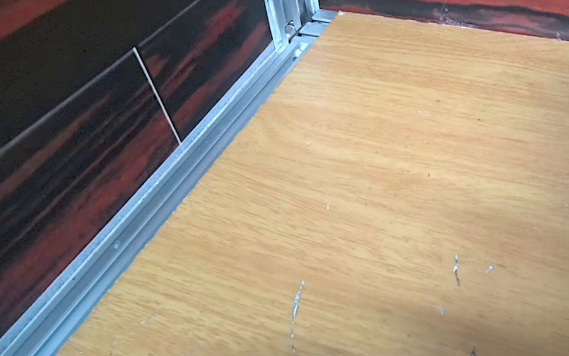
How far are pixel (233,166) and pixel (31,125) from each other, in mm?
107 mm
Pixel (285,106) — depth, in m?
0.320 m
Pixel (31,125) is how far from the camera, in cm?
26.0 cm
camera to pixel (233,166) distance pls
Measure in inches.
11.1 in
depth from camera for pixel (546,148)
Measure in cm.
23.1 cm
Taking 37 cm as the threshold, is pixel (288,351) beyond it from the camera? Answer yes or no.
No
